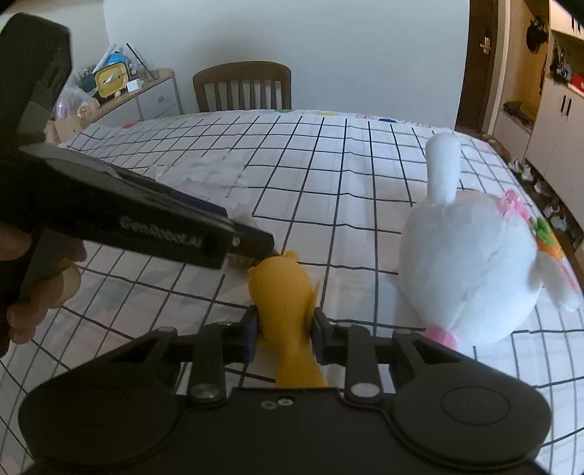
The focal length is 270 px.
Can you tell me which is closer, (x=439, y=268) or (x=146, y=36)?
(x=439, y=268)

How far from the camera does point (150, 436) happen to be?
0.126 feet

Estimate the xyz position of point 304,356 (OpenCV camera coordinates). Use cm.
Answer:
(0.9, 5.2, 12.4)

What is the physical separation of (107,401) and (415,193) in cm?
30.3

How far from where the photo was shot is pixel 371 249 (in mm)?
218

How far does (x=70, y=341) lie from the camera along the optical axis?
165 mm

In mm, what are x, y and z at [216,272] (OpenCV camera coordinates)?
(-55, 19, 211)

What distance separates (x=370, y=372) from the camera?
0.209 feet

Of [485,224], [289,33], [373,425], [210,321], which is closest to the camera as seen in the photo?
[373,425]

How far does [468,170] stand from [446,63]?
2.971 ft

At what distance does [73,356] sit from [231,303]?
0.469ft

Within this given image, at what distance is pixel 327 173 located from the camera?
0.985 ft

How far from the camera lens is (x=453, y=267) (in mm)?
124

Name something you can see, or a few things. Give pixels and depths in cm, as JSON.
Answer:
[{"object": "yellow soft toy", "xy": [281, 296], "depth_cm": 13.1}, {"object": "wooden chair", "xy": [243, 86], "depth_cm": 98.2}, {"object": "white plush rabbit", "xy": [467, 274], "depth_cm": 11.8}]

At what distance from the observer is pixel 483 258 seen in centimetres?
11.2

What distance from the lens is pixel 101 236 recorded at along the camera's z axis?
7.5 cm

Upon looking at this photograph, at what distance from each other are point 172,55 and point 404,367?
4.468ft

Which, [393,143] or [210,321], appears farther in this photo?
[393,143]
